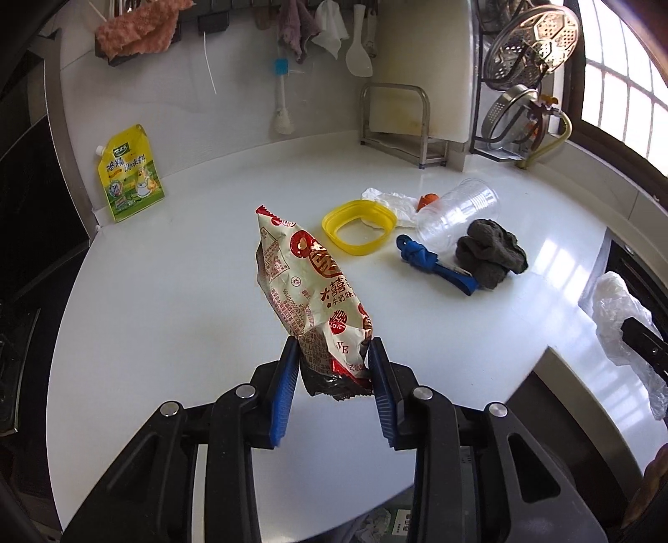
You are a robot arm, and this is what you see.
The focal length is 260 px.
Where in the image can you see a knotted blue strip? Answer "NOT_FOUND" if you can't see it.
(434, 264)
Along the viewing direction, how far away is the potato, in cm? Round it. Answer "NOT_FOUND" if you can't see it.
NOT_FOUND
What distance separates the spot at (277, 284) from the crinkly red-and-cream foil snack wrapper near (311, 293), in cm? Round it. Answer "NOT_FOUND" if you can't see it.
2 centimeters
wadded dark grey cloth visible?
Yes
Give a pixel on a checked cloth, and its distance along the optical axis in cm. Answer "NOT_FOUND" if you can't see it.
NOT_FOUND
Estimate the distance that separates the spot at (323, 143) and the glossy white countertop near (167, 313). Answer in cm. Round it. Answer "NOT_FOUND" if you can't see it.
52 centimeters
